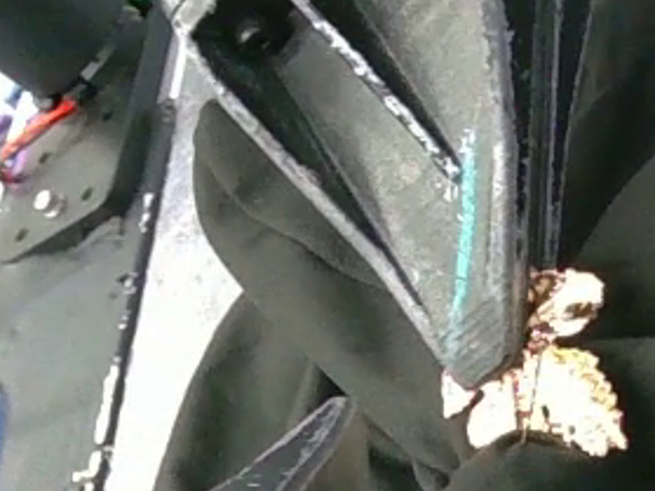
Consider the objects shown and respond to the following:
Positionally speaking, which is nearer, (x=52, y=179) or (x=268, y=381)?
(x=268, y=381)

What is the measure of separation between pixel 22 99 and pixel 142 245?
181mm

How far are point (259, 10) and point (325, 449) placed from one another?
9.3 cm

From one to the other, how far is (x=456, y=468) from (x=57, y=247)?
257 millimetres

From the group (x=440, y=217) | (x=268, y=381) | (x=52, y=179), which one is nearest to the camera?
(x=440, y=217)

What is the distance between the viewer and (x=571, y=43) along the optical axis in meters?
0.17

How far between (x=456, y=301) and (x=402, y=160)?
26mm

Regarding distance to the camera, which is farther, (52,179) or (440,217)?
(52,179)

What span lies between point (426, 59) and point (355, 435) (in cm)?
6.9

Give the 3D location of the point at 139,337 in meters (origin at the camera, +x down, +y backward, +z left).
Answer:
(0.030, -0.341, 0.058)

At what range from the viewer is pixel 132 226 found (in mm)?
383

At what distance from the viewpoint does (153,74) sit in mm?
426

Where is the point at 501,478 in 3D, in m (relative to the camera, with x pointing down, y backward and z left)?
(0.040, -0.170, -0.030)

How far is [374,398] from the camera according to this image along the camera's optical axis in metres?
0.21

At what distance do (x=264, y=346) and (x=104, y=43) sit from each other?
0.679 ft

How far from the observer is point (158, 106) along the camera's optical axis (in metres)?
0.42

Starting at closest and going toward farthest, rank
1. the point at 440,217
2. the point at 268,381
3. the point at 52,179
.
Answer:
1. the point at 440,217
2. the point at 268,381
3. the point at 52,179

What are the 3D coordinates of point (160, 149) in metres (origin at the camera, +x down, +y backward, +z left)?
(-0.035, -0.397, 0.059)

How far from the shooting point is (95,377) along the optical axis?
1.133 ft

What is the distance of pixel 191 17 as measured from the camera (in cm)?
18.4

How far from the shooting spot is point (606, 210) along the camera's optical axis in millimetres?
210

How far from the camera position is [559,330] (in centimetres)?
16.6
